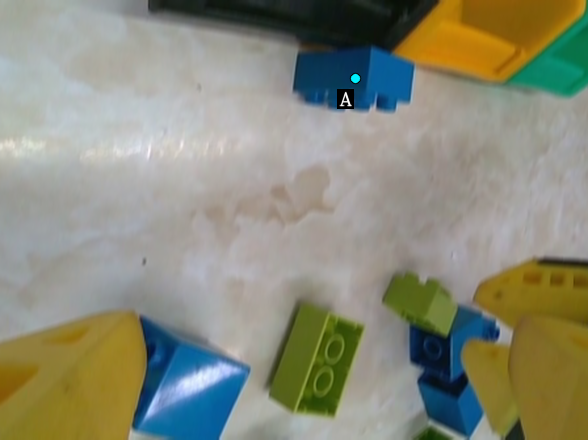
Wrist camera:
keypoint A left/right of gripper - Right
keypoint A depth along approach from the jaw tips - 0.15 m
